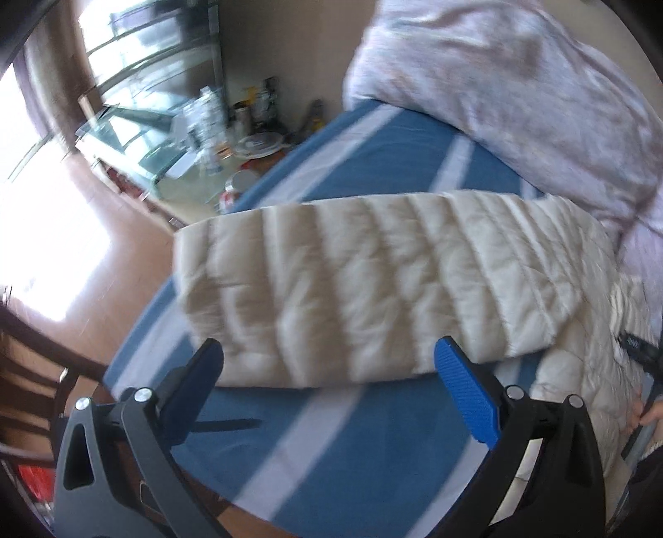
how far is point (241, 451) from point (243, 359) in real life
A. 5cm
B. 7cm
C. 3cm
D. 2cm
B.
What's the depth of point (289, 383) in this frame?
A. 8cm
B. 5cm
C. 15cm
C.
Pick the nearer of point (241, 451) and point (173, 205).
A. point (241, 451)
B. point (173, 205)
A.
